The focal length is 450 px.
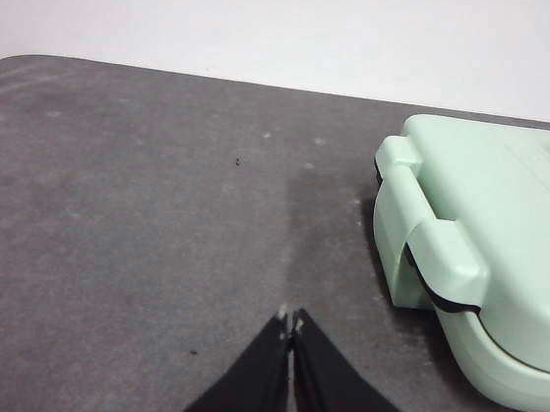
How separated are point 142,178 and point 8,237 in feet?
0.403

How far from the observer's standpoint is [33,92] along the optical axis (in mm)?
559

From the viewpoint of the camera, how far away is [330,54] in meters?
0.678

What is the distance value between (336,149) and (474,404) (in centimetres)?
33.4

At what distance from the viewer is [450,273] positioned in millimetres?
222

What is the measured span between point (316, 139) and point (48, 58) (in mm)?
434

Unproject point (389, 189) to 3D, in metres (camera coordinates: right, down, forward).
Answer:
(0.082, -0.012, 0.320)

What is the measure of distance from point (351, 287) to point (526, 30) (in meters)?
0.558

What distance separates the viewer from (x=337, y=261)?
1.122 ft

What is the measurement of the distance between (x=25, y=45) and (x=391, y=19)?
1.763 ft

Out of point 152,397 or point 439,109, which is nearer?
point 152,397

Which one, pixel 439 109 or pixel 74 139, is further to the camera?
pixel 439 109

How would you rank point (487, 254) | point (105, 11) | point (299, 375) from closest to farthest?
1. point (299, 375)
2. point (487, 254)
3. point (105, 11)

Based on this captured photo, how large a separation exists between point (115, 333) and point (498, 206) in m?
0.235

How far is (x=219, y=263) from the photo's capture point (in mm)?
325

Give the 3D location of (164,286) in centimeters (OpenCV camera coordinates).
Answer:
(-7.3, 5.4, 29.8)

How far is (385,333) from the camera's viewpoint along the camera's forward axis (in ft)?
0.928

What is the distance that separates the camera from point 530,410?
0.747 feet

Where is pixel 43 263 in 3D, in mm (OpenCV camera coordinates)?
(-154, 38, 304)

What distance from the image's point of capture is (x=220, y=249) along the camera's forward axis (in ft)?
1.111

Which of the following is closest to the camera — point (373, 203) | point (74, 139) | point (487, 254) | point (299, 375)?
point (299, 375)

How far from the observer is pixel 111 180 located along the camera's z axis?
15.95 inches

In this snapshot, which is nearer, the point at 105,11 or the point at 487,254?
the point at 487,254
